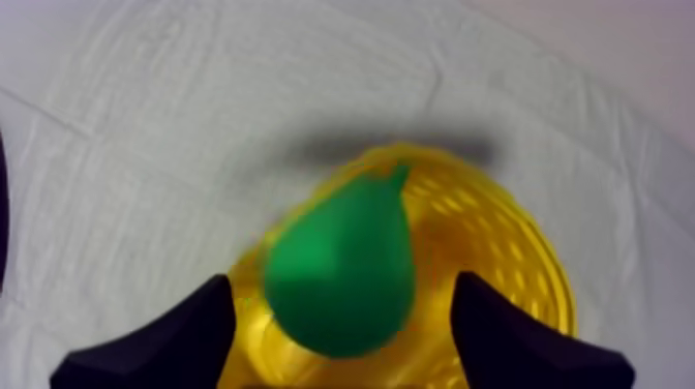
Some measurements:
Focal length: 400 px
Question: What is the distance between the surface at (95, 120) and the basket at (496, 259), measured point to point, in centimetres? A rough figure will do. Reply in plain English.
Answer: About 32 centimetres, straight-line.

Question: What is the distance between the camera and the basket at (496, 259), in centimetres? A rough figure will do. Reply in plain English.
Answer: 25 centimetres, roughly.

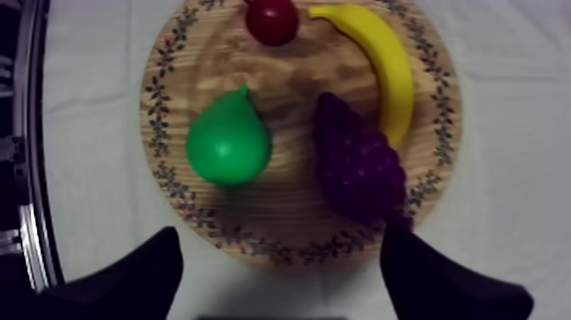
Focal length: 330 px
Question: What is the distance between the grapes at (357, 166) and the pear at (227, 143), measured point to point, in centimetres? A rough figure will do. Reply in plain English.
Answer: About 10 centimetres, straight-line.

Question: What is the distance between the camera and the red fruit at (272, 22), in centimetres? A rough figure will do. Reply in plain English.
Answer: 26 centimetres, roughly.

